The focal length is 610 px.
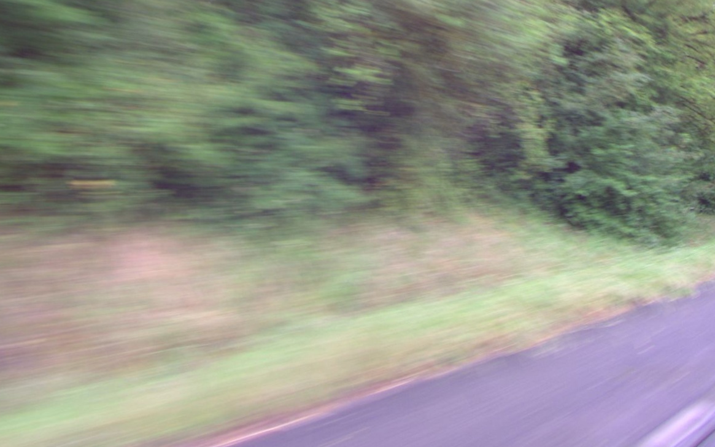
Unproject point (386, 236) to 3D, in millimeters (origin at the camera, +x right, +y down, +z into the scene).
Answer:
(357, 151, 7735)

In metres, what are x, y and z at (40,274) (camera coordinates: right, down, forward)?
(-2.56, 0.40, 4.80)

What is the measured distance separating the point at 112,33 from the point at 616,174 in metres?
10.5

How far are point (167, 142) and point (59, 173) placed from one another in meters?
1.30

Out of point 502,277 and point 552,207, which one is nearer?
point 502,277

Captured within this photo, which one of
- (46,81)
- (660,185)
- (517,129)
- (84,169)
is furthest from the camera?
(660,185)

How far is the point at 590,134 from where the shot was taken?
40.5 feet

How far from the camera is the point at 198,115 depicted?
6047mm

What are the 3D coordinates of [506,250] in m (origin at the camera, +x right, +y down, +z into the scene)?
(2.08, 0.36, 8.80)

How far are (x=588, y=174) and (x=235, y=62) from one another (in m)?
8.14

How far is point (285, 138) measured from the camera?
7.36 metres

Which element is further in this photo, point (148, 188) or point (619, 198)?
point (619, 198)

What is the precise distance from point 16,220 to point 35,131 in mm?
783

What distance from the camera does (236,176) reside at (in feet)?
23.8

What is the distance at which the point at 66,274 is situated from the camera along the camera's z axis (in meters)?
4.93

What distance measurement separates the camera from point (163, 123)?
16.9ft

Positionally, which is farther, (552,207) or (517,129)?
(552,207)

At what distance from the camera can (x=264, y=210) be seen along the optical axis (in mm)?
6527

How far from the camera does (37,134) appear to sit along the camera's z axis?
5.17 m

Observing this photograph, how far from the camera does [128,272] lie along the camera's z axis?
5248mm

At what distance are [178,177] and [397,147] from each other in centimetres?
413

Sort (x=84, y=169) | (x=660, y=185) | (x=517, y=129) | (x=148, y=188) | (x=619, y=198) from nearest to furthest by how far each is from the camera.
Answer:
(x=84, y=169) < (x=148, y=188) < (x=517, y=129) < (x=660, y=185) < (x=619, y=198)

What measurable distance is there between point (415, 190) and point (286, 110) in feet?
7.78
